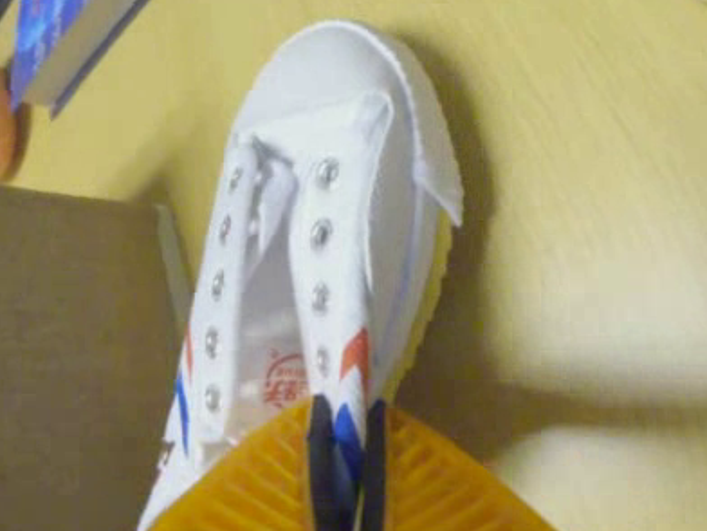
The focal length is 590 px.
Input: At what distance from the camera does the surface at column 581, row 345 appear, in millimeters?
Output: The depth is 170 mm.
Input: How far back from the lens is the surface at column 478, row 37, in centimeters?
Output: 18.8 cm, roughly.
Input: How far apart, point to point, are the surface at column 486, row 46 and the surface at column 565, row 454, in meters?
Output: Somewhere around 0.159 m.
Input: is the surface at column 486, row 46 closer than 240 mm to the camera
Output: yes
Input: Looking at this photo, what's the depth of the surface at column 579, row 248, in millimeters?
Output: It's about 170 mm away.
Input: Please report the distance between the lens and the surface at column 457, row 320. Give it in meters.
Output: 0.197 m, roughly.
